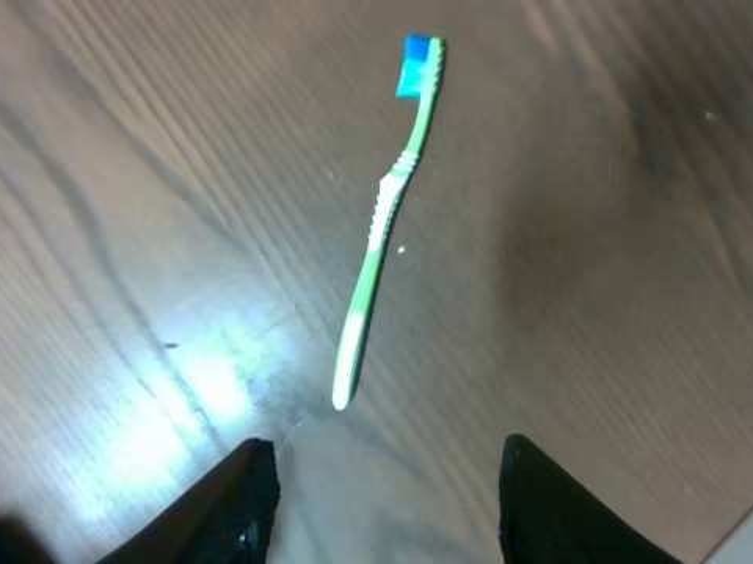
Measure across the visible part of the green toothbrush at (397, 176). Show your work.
Actual size ≈ 18.8 cm
Edge pixels: (347, 405), (428, 38)
Size in pixels = √((428 − 347)² + (405 − 38)²) = 376 px
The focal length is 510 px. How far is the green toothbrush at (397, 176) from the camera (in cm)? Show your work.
Depth = focal length × actual size ÷ size in pixels = 510 × 18.8 ÷ 376 = 25.5 cm
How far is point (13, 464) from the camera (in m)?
0.275
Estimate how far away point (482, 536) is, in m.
0.263
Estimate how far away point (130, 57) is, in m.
0.263
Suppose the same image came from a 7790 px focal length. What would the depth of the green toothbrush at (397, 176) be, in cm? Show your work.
Depth = focal length × actual size ÷ size in pixels = 7790 × 18.8 ÷ 376 = 389.5 cm
